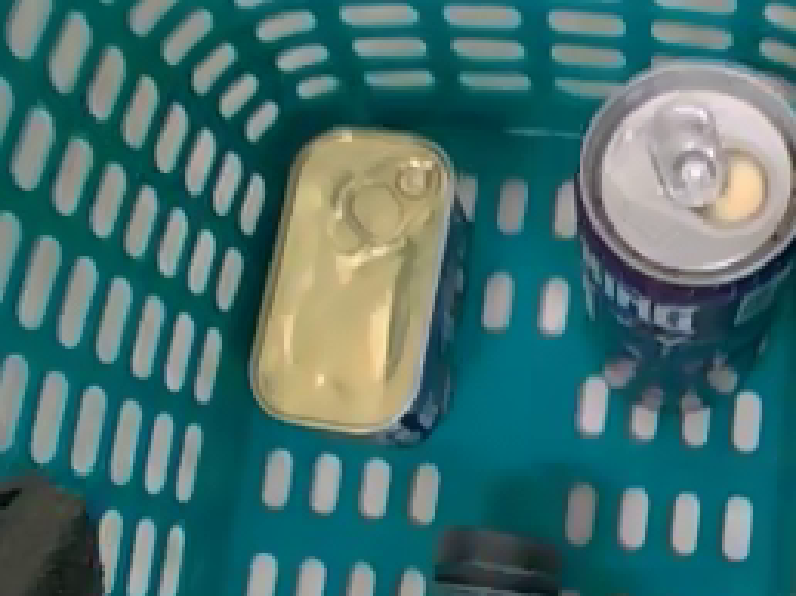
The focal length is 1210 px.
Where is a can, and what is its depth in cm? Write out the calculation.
Position in the image: (362, 294)
Opposite edges: (339, 430), (400, 133)
Size in pixels = sqrt((400 - 339)**2 + (430 - 133)**2) = 303 px
Actual size ~ 10.0 cm
Distance = focal length * actual size / size in pixels = 1210 * 10.0 / 303 = 39.9 cm
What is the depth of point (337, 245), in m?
0.394
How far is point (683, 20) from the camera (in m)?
0.371
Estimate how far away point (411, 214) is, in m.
0.393
